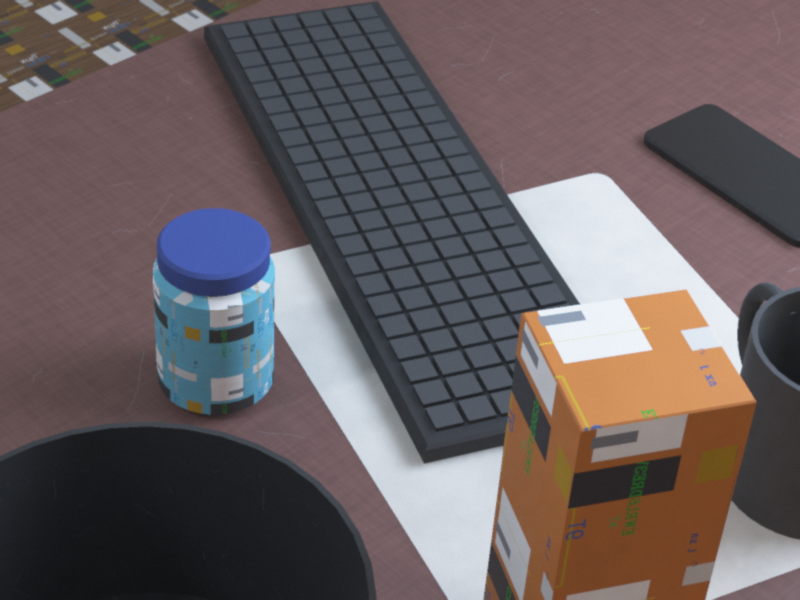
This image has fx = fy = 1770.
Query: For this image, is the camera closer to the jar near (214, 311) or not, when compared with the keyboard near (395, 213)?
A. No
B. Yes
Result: B
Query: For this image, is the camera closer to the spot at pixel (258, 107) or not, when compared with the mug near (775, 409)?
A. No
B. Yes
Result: A
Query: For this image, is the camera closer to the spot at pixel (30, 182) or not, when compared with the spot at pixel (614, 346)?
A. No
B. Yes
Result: A
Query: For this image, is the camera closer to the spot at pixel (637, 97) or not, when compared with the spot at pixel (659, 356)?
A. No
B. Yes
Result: A
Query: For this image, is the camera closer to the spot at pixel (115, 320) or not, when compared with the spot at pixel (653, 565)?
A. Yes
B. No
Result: B
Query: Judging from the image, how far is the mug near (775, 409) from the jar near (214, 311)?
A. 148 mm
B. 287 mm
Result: B
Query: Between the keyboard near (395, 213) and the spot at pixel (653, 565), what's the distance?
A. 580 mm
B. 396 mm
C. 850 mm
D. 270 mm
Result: B
